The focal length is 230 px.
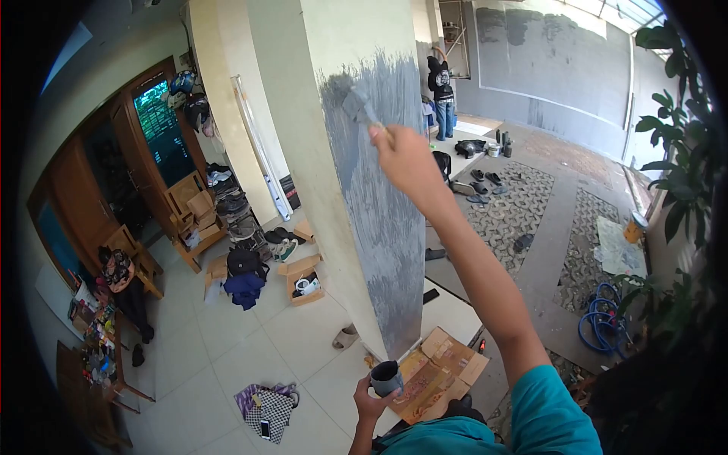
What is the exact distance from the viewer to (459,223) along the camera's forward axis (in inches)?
10.05

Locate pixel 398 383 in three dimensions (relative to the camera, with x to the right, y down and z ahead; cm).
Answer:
(5.6, 37.5, 45.8)

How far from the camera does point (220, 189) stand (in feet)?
6.67

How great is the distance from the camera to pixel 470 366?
1127 millimetres

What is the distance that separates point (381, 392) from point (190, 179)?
8.639ft

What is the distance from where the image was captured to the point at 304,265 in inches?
72.53

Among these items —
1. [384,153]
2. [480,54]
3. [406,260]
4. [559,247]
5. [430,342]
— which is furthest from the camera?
[480,54]

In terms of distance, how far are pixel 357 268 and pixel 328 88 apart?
16.77 inches

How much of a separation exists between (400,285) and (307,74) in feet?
2.14

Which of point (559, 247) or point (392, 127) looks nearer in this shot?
point (392, 127)

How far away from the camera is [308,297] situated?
1.67 meters

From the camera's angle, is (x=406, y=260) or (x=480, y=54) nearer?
(x=406, y=260)

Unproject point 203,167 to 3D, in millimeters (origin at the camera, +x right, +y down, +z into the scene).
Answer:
(-1839, -622, 1953)

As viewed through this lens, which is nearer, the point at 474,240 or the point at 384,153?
the point at 474,240

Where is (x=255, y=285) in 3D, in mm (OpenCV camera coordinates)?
(-973, 493, 1697)

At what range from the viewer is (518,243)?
183.0cm

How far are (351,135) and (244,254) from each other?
1729mm

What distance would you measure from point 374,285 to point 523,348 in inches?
18.11

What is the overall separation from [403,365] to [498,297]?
1174mm

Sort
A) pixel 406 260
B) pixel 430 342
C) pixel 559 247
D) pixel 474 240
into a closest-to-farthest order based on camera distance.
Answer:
pixel 474 240 → pixel 406 260 → pixel 430 342 → pixel 559 247

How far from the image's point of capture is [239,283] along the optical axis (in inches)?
66.99

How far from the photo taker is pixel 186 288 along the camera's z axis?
1701 mm

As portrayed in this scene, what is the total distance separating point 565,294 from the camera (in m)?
1.40
